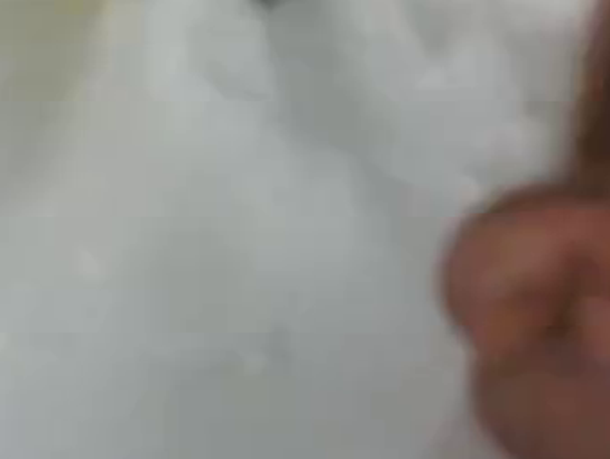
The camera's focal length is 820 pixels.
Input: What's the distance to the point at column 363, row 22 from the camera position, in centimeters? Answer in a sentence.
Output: The distance between the lens and the point at column 363, row 22 is 11 cm.
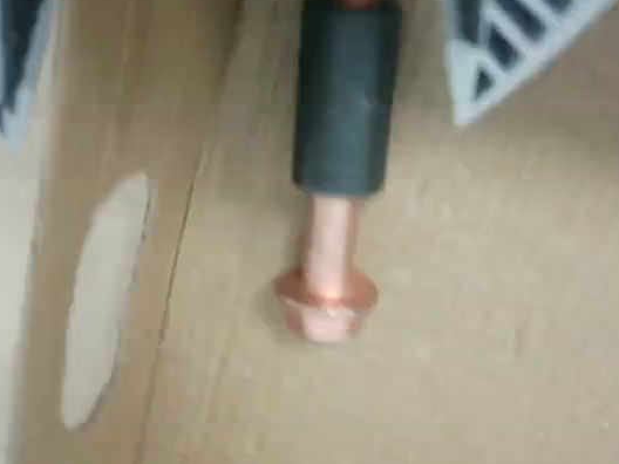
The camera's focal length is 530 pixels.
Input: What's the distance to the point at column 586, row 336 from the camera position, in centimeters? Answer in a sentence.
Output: The distance between the lens and the point at column 586, row 336 is 14 cm.
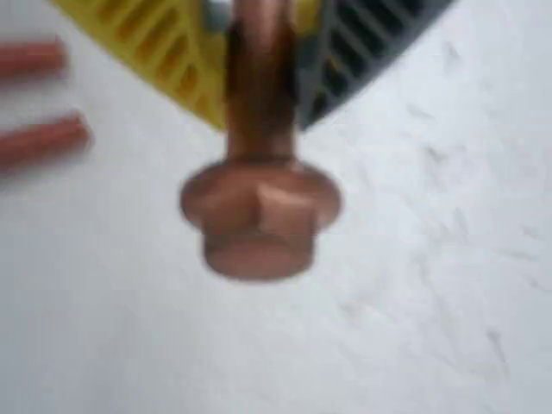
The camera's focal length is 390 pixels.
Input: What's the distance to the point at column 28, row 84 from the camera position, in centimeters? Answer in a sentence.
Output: The distance between the lens and the point at column 28, row 84 is 22 cm.
